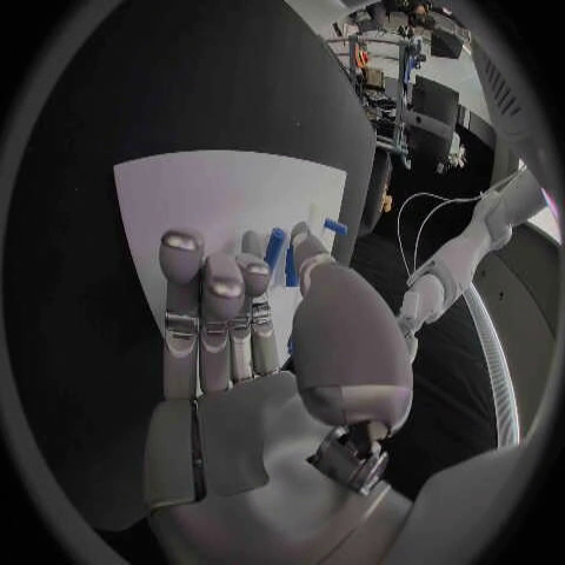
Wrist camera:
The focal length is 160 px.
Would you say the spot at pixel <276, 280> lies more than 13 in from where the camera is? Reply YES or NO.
NO
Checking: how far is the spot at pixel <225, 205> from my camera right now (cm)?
12.4
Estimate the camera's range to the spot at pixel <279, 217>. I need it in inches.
7.2
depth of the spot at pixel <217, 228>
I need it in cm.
12.6
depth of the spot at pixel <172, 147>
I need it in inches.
3.0
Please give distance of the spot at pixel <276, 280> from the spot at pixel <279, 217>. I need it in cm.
7.2
